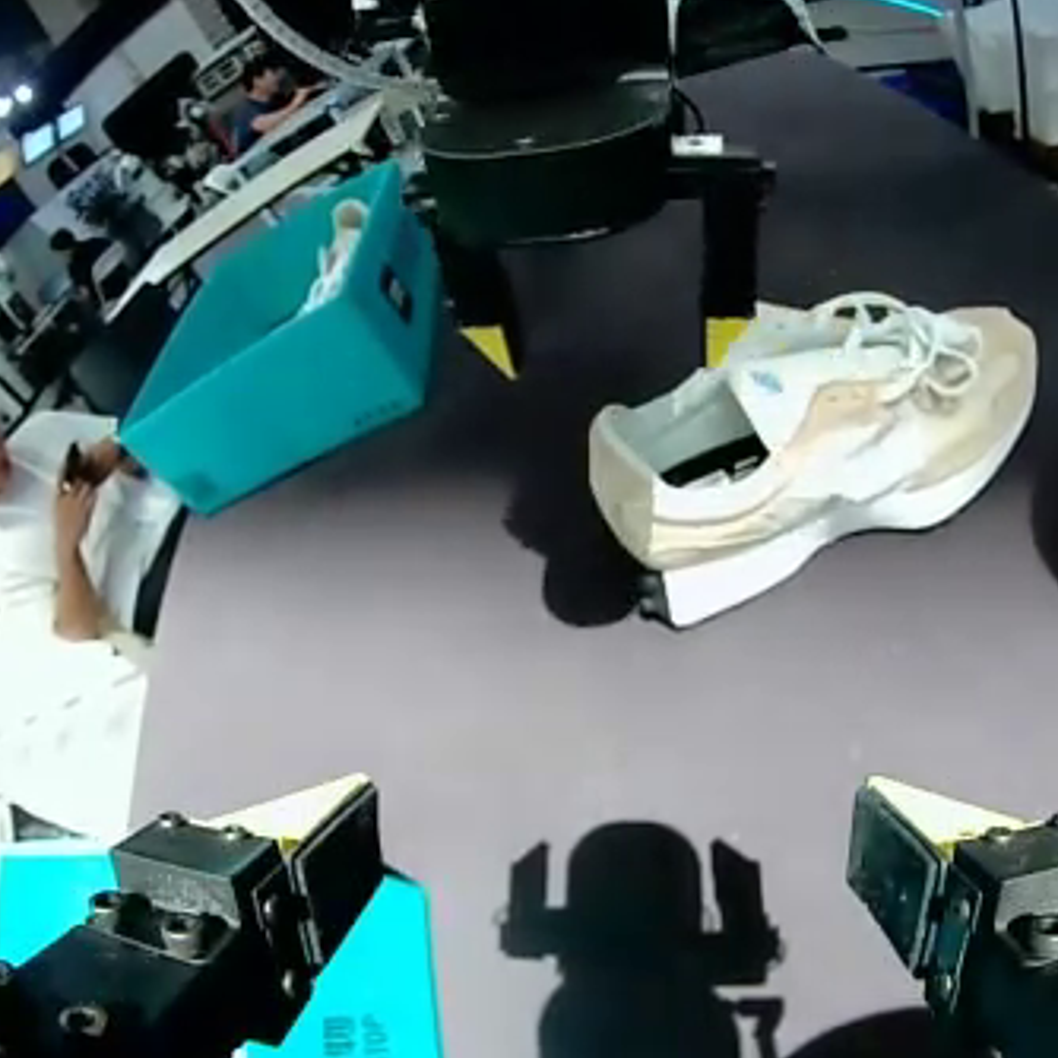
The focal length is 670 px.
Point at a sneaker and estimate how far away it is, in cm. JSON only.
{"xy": [818, 438], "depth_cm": 30.0}
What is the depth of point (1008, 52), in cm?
133.2
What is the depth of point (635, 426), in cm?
34.5
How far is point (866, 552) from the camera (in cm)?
36.2
